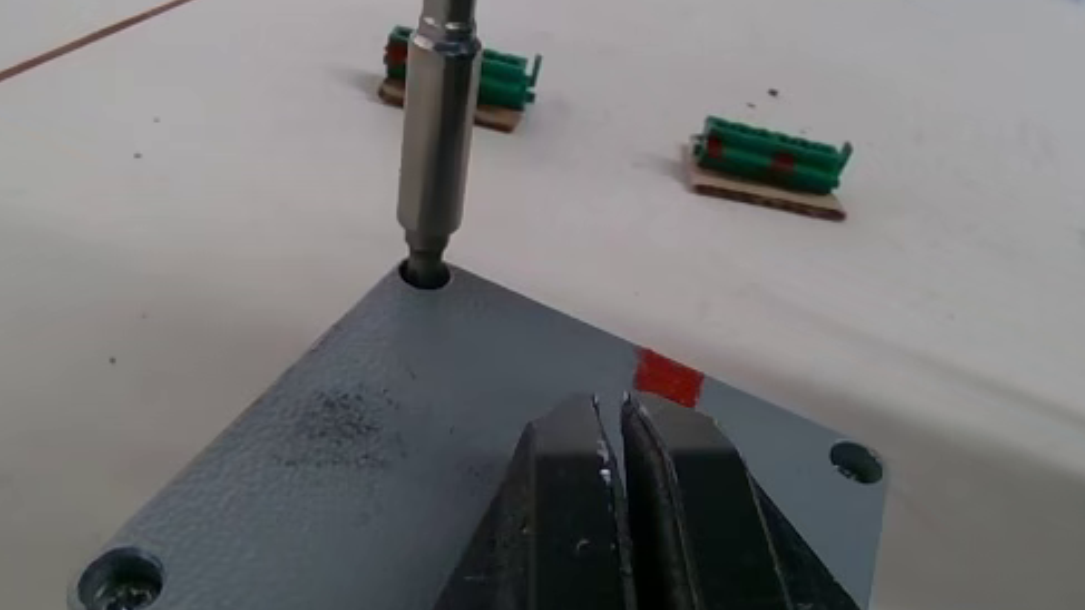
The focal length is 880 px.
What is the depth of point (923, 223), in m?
0.293
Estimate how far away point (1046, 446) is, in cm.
22.2
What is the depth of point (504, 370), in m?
0.122
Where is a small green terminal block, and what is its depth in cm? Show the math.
Position in the image: (740, 152)
Edges: (691, 141), (840, 171)
Span in the image = √((840 - 691)² + (171 - 141)²) = 152 px
Real span ≈ 4.9 cm
Depth = focal length × real span / span in the image = 880 × 4.9 / 152 = 28.4 cm
